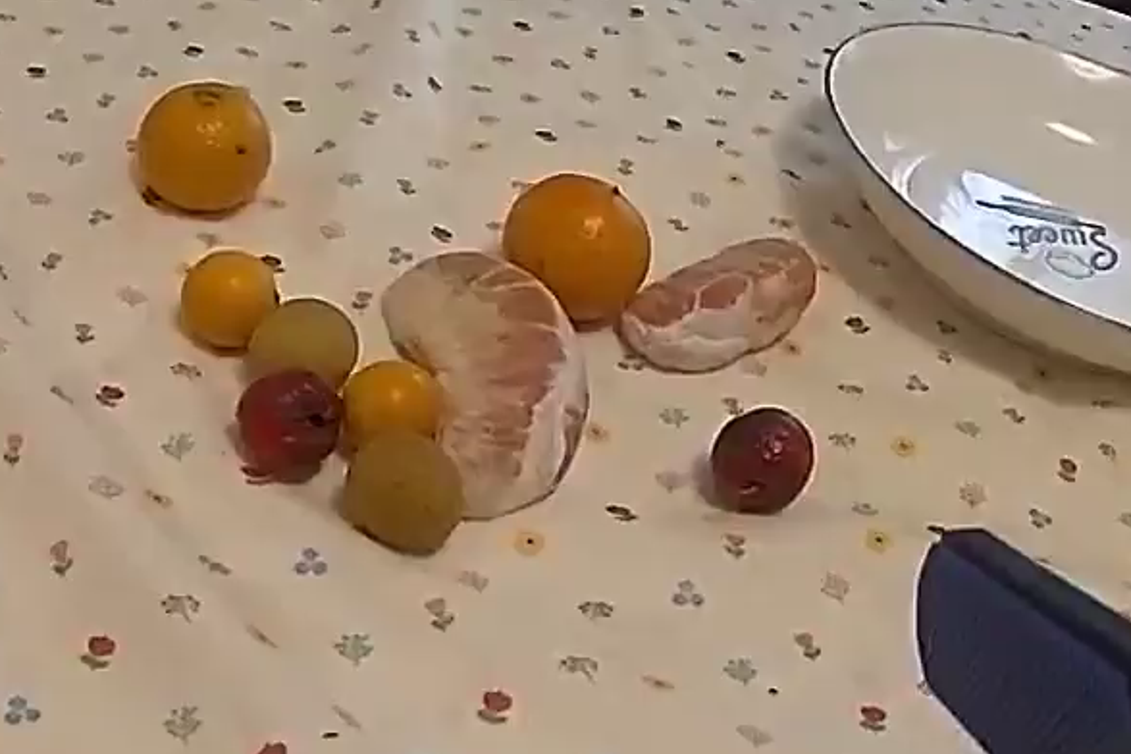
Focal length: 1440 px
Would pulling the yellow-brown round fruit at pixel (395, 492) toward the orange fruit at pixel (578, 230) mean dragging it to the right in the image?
yes

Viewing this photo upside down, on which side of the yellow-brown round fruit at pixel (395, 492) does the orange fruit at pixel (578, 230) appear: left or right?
left

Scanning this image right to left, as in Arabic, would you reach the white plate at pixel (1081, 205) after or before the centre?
before

